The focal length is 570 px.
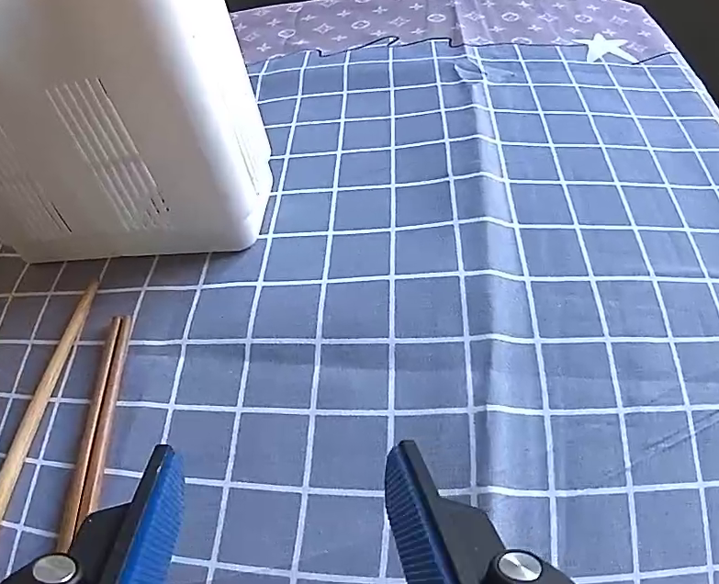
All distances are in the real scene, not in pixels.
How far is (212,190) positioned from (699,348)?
191mm

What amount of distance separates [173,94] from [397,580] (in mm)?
166

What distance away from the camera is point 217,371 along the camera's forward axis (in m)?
0.201

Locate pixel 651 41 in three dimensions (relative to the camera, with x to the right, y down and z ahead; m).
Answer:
(0.199, -0.166, 0.314)

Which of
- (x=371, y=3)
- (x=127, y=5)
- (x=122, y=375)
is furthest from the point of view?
(x=371, y=3)

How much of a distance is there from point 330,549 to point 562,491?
7.3 centimetres

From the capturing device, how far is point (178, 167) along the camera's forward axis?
0.646 feet

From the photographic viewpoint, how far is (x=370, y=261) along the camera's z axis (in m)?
0.224

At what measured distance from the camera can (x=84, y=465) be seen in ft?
0.577

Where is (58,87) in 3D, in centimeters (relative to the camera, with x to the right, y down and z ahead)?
(-10.0, -7.2, 16.5)

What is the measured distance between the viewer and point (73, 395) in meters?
0.202

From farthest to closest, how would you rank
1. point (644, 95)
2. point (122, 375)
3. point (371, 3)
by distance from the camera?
point (371, 3) → point (644, 95) → point (122, 375)

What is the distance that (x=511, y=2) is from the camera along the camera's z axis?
1.190ft

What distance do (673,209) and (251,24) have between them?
318mm

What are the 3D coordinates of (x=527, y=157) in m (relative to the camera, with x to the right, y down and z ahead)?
(0.080, -0.063, 0.253)

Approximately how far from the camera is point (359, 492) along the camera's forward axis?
167 millimetres

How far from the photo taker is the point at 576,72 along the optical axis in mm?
295

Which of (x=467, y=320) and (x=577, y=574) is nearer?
(x=577, y=574)

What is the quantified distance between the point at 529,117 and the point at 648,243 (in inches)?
3.74

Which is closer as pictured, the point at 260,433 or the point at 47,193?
the point at 260,433

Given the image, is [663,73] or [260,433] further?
[663,73]

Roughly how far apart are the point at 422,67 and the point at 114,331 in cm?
22.2

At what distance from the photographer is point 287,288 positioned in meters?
0.221
